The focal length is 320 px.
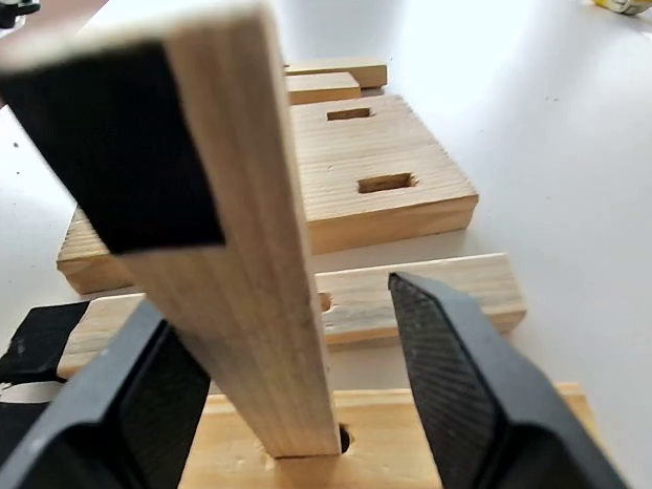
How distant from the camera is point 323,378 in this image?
71mm

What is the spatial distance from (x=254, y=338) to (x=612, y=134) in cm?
36.8

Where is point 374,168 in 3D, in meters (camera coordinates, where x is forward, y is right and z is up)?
(0.211, 0.031, 0.049)

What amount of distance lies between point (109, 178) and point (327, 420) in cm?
8.1

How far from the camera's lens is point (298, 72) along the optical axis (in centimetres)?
32.1

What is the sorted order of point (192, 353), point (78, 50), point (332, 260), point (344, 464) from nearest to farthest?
point (78, 50) < point (192, 353) < point (344, 464) < point (332, 260)

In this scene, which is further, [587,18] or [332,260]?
[587,18]

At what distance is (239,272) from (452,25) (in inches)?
22.12

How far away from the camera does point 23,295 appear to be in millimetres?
175

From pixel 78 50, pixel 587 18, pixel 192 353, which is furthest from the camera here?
pixel 587 18

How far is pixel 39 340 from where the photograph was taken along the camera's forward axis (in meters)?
0.137

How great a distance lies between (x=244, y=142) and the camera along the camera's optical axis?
0.129ft

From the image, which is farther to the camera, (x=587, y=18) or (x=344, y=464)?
(x=587, y=18)

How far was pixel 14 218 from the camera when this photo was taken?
0.709 ft

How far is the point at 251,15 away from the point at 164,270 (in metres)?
0.037

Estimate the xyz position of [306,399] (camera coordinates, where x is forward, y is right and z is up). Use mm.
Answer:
(76, -5, -38)

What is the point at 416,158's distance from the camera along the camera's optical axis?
0.218 m

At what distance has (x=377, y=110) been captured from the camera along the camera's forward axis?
263mm

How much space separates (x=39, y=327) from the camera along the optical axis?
0.463 ft

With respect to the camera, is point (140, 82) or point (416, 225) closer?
point (140, 82)

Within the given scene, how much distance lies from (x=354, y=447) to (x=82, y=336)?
12.8 cm

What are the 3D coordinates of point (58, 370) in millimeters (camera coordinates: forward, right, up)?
(128, -114, -54)

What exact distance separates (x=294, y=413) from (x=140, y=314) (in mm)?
46
